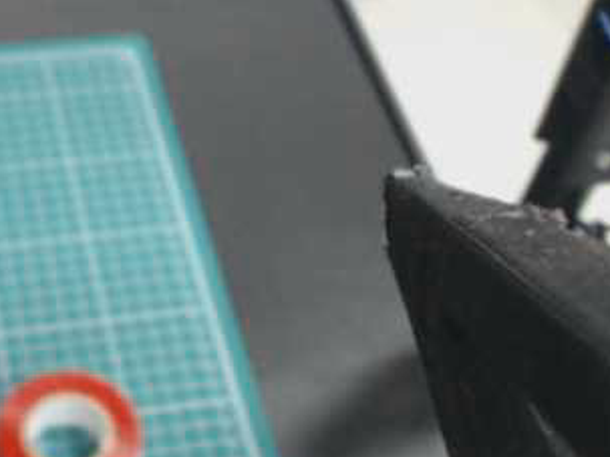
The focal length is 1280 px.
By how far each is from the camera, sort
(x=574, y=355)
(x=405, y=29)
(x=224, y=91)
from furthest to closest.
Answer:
(x=405, y=29) → (x=224, y=91) → (x=574, y=355)

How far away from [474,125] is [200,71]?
99.6cm

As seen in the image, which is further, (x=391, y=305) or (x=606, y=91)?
(x=391, y=305)

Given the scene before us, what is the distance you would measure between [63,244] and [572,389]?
514 mm

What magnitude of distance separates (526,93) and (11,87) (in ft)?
3.744

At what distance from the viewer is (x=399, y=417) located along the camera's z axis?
1.947 feet

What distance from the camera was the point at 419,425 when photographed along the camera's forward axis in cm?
59.3

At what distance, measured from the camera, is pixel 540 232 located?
0.137 meters

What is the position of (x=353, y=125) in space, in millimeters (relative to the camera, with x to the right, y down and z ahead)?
(25, -55, 696)

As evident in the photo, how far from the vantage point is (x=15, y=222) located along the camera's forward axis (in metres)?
0.610

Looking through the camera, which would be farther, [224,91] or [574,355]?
[224,91]

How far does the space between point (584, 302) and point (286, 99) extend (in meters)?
0.588

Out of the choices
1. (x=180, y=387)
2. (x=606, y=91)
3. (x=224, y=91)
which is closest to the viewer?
(x=606, y=91)

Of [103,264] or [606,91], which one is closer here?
[606,91]

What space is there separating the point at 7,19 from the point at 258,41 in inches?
5.49

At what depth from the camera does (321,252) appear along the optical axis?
0.638m

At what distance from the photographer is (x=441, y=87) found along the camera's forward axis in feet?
5.545

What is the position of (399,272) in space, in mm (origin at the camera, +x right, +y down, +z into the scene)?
(12, 6, 165)

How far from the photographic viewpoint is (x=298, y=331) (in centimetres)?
60.9

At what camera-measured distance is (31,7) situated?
2.301ft

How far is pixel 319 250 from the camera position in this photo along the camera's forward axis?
0.639 meters

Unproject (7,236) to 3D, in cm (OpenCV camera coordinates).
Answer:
(-14.0, 0.4, 60.4)

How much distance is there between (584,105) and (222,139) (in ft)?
0.694
